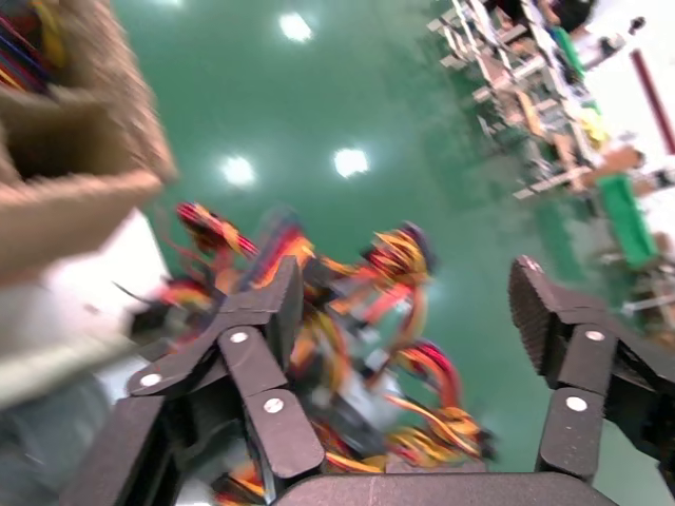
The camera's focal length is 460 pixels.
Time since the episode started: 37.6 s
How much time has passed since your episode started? 37.6 seconds
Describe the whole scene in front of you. Two dark gripper fingers reach in from the bottom of the view, over a tangle of multicoloured wires above a shiny green floor. Part of a cardboard box is at the upper left, with more coloured wires inside it. At the upper right is a cluttered, blurry area with a metal frame and some green items.
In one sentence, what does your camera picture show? It shows a dark two-fingered gripper over bundles of colourful wires, with a green floor behind and a cardboard box at the left.
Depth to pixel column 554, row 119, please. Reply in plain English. From the lens, pixel column 554, row 119 is about 8.2 ft away.
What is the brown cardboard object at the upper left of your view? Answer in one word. Box
